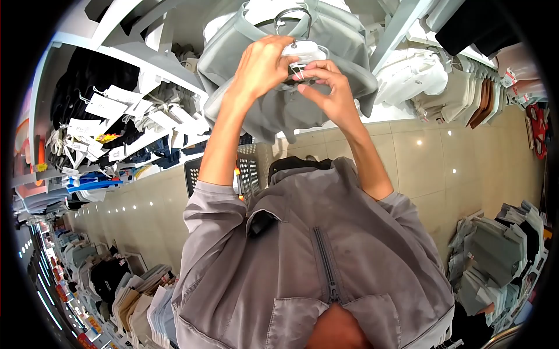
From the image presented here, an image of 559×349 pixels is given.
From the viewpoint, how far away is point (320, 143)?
4.607 ft

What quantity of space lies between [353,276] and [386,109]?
4.710 ft

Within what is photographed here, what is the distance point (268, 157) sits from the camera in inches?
58.13

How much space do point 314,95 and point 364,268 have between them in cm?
25.9

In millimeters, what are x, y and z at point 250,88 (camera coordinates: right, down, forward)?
(-50, -136, 230)

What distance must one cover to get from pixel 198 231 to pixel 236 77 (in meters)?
0.257

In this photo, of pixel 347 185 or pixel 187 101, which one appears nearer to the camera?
pixel 347 185

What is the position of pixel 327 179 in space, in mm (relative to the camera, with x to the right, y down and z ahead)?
(99, -9, 417)

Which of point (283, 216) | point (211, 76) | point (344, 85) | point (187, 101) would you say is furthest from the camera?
point (187, 101)

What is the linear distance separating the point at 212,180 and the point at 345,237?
0.766 ft

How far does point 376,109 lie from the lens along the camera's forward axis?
1.228m

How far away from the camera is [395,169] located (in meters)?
1.343

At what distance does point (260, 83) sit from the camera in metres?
0.229

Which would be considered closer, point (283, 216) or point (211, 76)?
point (283, 216)

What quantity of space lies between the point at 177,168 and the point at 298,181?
5.664 feet

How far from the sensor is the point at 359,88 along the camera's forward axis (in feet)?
1.240

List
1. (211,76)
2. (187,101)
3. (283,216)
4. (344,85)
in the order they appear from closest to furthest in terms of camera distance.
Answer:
(344,85), (283,216), (211,76), (187,101)

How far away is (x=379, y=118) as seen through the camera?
122.7 centimetres

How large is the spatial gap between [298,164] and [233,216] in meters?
0.352

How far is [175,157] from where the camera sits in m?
1.414

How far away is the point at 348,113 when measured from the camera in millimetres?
240

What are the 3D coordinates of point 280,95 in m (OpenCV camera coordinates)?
(-0.012, -0.219, 0.408)
